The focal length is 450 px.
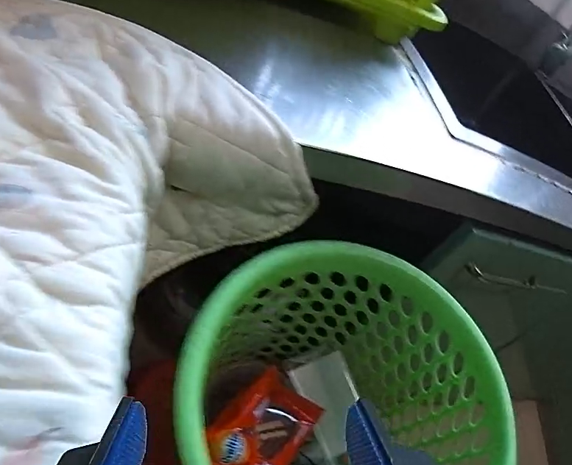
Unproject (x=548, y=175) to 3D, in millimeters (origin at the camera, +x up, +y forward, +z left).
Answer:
(77, 475, -313)

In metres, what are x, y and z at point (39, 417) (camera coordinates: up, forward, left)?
(-0.067, 0.141, 0.092)

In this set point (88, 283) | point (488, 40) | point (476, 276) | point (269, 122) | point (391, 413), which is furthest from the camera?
point (488, 40)

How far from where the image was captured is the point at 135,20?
33.7 cm

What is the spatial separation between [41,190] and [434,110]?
14.66 inches

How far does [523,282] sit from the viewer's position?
1.711 ft

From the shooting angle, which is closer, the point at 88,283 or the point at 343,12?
the point at 88,283

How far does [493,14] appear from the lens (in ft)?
2.432

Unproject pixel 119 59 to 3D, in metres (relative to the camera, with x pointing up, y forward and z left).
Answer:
(0.118, 0.272, 0.107)

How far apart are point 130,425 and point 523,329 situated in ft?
2.384

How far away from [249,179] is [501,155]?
28.4 centimetres

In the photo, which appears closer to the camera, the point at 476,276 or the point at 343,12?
the point at 476,276

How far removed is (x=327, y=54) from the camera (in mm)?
413

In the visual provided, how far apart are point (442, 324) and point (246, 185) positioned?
0.660ft

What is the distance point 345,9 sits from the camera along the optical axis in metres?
0.519

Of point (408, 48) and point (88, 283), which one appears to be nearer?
point (88, 283)

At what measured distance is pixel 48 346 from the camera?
0.158 meters

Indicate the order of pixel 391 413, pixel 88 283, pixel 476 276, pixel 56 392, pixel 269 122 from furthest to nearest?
1. pixel 476 276
2. pixel 391 413
3. pixel 269 122
4. pixel 88 283
5. pixel 56 392

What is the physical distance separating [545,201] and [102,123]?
432 millimetres

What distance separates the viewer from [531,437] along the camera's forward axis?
3.888ft

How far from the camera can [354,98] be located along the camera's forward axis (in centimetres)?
38.1

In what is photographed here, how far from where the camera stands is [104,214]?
0.206 m

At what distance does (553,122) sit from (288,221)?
21.26 inches
